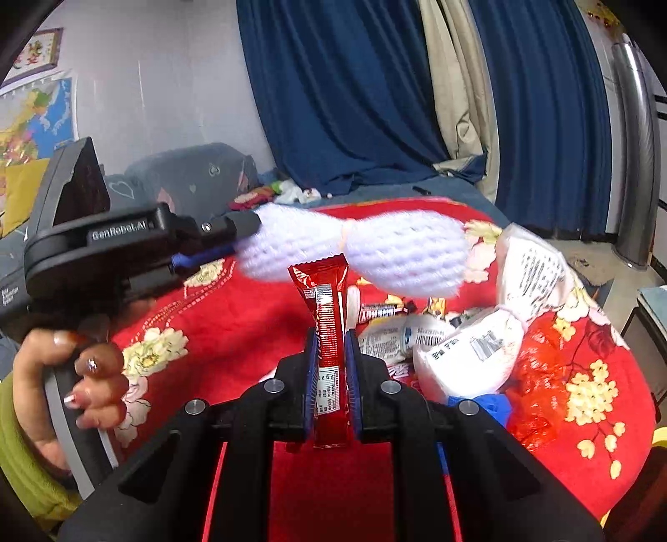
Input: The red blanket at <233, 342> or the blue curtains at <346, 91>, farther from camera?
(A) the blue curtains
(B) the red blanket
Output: (A) the blue curtains
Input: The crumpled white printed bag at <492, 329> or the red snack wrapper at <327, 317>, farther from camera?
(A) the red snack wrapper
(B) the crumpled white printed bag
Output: (B) the crumpled white printed bag
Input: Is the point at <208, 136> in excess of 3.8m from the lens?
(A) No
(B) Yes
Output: (A) No
